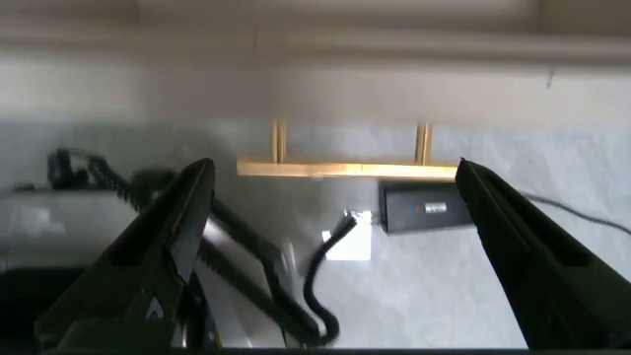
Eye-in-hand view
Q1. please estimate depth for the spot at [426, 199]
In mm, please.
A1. About 659 mm.

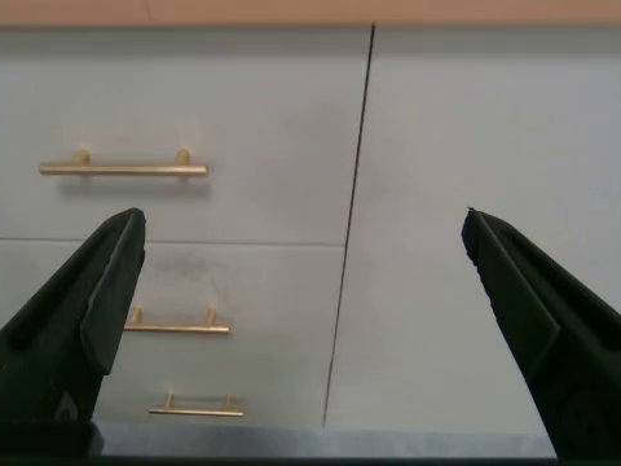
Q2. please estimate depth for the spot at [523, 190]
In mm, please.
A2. About 379 mm.

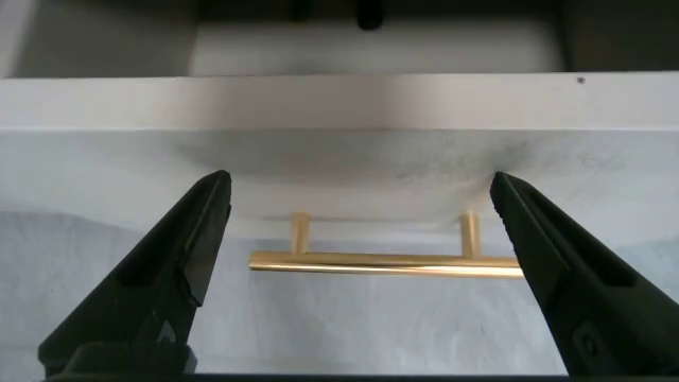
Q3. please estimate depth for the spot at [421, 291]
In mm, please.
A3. About 608 mm.

